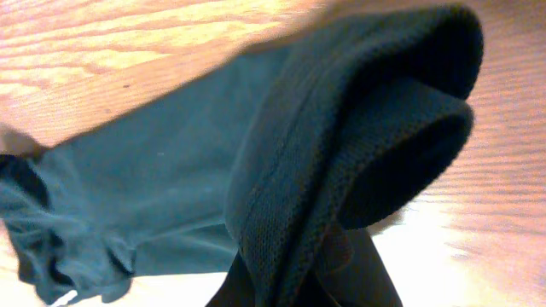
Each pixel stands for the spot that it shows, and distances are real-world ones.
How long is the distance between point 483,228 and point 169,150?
0.25 m

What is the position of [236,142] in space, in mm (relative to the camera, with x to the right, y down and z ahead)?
(-28, -8, 229)

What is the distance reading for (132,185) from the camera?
27.8 cm

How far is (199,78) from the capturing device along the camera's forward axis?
0.23 meters

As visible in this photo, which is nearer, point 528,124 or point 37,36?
point 528,124

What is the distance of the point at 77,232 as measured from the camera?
0.32m

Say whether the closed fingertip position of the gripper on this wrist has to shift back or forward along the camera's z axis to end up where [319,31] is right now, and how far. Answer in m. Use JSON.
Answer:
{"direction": "forward", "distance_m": 0.090}

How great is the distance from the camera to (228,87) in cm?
22.3

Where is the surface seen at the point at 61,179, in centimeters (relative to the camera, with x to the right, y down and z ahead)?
(-23.2, 3.0, 30.5)

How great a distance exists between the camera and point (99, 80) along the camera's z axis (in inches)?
10.67

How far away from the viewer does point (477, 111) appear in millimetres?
169

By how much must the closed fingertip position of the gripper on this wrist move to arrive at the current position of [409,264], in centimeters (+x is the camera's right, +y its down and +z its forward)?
(10.6, 5.1, 11.5)

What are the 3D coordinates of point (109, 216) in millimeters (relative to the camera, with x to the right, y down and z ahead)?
(-174, 69, 298)

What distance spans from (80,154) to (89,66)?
0.09 m

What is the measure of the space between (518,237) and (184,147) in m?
0.26

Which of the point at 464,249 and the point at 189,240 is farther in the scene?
the point at 189,240

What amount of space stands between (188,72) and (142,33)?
56mm

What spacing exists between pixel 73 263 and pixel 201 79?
27.9 centimetres

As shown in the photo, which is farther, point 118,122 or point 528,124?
point 118,122

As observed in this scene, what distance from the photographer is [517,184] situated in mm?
172

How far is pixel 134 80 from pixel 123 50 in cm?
2.8

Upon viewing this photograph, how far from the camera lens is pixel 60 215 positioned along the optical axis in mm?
315

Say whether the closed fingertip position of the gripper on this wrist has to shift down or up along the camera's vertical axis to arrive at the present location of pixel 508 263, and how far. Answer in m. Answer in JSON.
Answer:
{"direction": "down", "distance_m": 0.040}

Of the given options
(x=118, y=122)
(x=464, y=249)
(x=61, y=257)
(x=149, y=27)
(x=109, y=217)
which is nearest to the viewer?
(x=464, y=249)

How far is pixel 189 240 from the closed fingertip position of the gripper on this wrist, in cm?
20.7

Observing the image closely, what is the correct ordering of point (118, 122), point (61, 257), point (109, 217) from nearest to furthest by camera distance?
point (118, 122), point (109, 217), point (61, 257)

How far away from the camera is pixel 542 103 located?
0.517 ft
